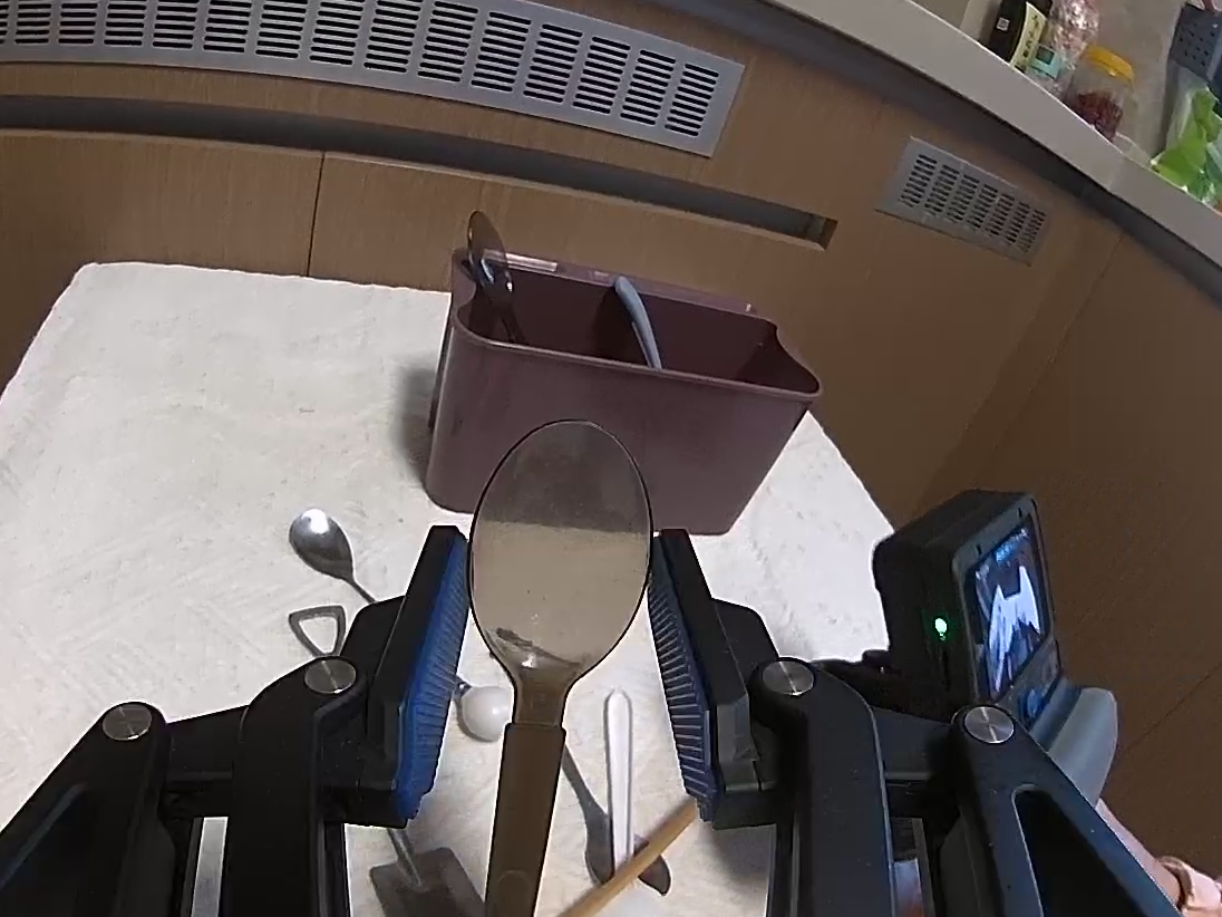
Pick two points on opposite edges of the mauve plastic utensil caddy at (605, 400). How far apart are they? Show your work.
True size ≈ 17.9 cm
Edges: (435, 375), (793, 428)
Apparent size = sqrt((793 - 435)^2 + (428 - 375)^2) = 362 px
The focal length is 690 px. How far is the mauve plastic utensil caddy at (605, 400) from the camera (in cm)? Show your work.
Depth = focal length * true size / apparent size = 690 * 17.9 / 362 = 34.1 cm
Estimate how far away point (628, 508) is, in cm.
12.8
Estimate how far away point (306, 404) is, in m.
0.37
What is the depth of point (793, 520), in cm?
40.8
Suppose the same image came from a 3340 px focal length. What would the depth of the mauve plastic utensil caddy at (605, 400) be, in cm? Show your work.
Depth = focal length * true size / apparent size = 3340 * 17.9 / 362 = 165.2 cm
